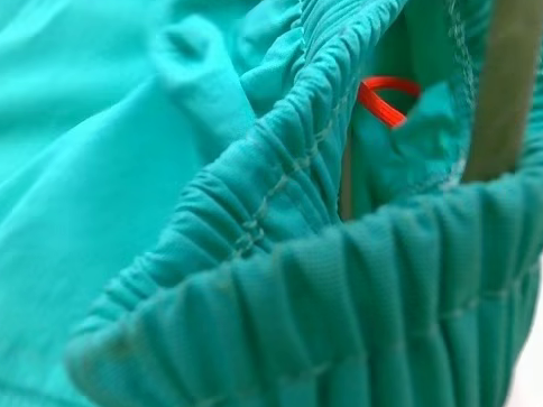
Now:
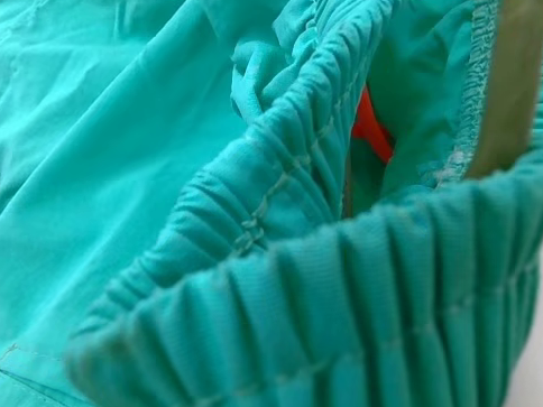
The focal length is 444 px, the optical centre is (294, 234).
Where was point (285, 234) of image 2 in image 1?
moved
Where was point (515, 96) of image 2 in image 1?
moved
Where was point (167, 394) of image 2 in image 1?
on the gripper
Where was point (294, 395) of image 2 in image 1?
moved
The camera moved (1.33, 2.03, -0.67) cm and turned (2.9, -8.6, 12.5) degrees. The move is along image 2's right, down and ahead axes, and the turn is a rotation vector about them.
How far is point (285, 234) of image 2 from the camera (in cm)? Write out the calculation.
Match in image 1: it moved, so can't triangulate
Depth by eye ~ 7.7 cm
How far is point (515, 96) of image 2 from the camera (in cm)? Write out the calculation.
Match in image 1: it moved, so can't triangulate
Depth by eye ~ 8.0 cm
